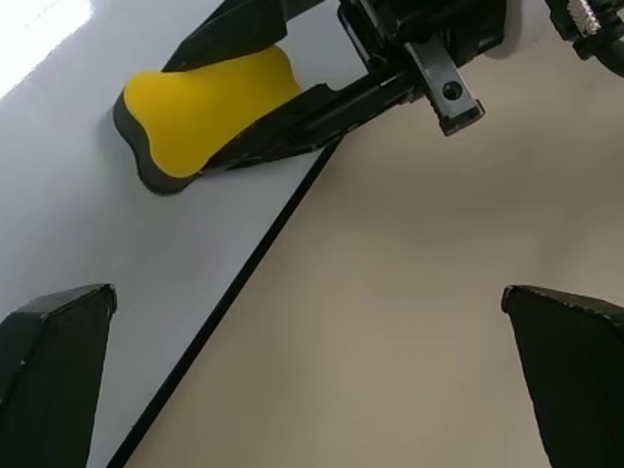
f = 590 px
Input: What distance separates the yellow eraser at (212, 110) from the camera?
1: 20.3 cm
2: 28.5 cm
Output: 1
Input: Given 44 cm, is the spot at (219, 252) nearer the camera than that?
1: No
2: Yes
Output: 2
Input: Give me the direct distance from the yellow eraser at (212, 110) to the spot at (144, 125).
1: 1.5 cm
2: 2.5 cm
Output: 2
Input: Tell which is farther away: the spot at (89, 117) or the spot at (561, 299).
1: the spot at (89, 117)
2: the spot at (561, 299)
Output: 1
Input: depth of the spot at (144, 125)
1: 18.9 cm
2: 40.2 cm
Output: 1
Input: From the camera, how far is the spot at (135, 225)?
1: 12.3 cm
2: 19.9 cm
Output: 2
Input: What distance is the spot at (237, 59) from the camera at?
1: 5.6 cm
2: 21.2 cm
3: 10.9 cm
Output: 2
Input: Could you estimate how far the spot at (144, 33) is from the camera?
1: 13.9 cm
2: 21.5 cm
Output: 2
